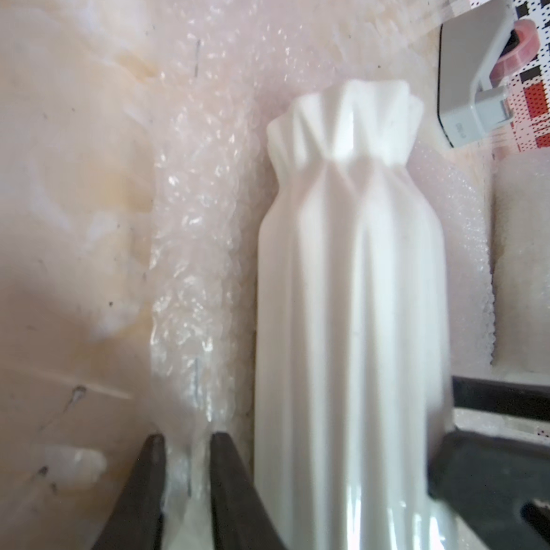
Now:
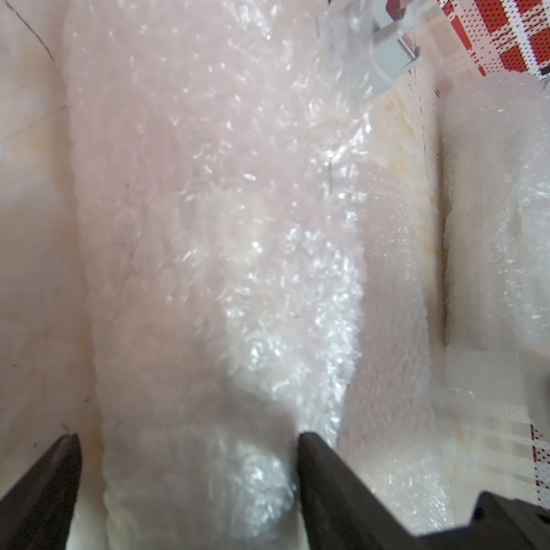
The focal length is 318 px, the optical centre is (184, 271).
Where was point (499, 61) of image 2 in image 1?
[534, 143]
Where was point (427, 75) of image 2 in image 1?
[489, 140]
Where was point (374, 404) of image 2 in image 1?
hidden
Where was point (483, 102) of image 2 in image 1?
[537, 169]
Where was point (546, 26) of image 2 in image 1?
out of view
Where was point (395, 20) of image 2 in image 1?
[495, 86]
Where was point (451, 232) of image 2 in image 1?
[502, 271]
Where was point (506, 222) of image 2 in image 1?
out of view
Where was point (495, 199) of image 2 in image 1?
[546, 248]
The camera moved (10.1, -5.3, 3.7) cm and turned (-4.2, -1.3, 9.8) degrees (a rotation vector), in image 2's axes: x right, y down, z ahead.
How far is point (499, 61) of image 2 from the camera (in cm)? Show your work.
Match in image 1: (534, 143)
Lens distortion: small, but non-square pixels can throw off triangulation
Estimated depth ≈ 52.4 cm
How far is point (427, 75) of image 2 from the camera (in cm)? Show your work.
Match in image 1: (489, 140)
Lens distortion: small, but non-square pixels can throw off triangulation
Estimated depth ≈ 35.7 cm
